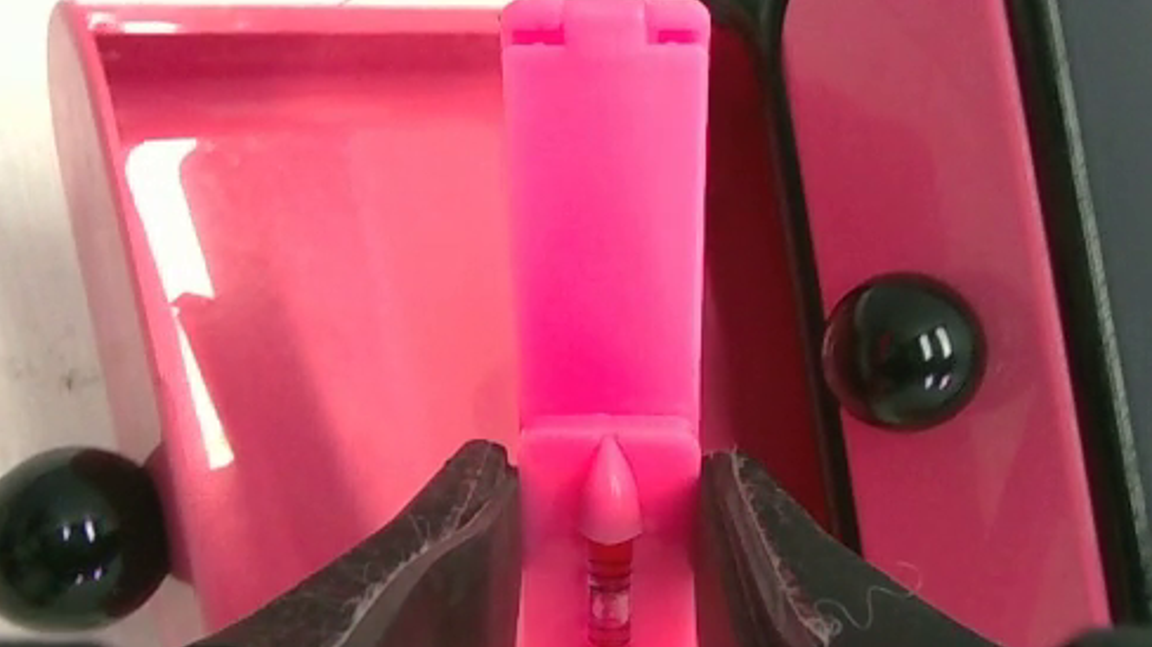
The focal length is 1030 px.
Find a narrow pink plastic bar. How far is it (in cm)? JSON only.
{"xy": [603, 50], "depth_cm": 12.0}
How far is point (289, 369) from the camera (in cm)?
20.5
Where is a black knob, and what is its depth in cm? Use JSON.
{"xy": [69, 544], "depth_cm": 15.7}
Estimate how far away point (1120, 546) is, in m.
0.181
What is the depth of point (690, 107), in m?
0.123
